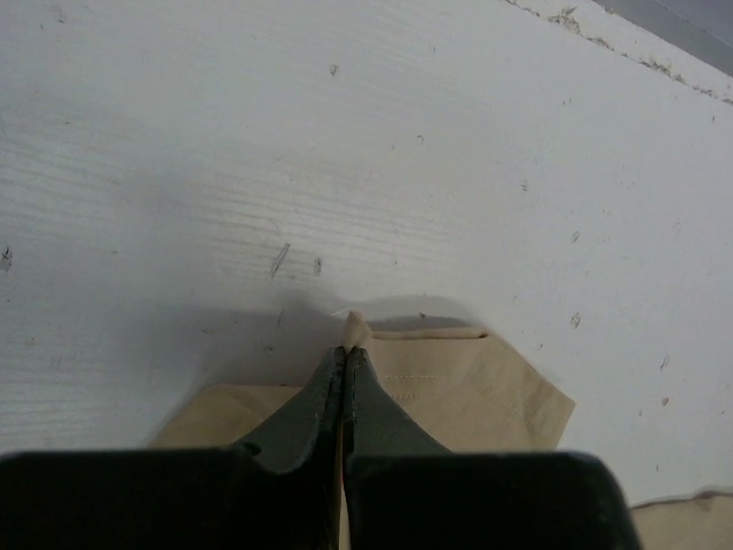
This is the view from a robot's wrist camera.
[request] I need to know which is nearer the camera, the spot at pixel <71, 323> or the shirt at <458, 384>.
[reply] spot at pixel <71, 323>
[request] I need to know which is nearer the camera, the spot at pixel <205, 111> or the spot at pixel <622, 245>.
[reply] spot at pixel <205, 111>
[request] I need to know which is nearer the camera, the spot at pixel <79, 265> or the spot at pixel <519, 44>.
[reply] spot at pixel <79, 265>
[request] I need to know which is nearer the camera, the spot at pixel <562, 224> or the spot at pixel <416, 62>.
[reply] spot at pixel <416, 62>
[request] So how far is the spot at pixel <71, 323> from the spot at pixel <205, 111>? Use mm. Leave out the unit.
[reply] 85
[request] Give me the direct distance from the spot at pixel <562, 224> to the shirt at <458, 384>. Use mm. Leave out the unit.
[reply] 99
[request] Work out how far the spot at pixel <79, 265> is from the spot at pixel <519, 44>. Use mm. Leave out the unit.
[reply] 204
